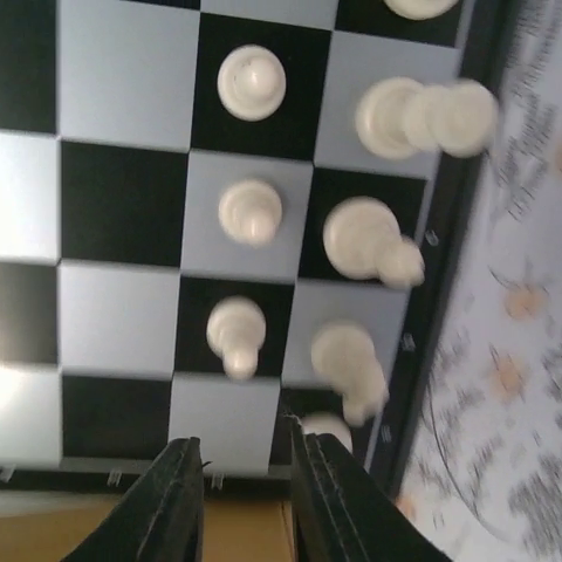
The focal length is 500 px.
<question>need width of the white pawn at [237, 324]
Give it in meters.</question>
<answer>About 0.016 m</answer>
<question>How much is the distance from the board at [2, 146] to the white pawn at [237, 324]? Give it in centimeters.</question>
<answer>About 7.3 cm</answer>
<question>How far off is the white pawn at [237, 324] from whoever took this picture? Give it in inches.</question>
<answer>About 5.4 in</answer>
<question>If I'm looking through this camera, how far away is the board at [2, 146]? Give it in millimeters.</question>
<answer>About 121 mm</answer>
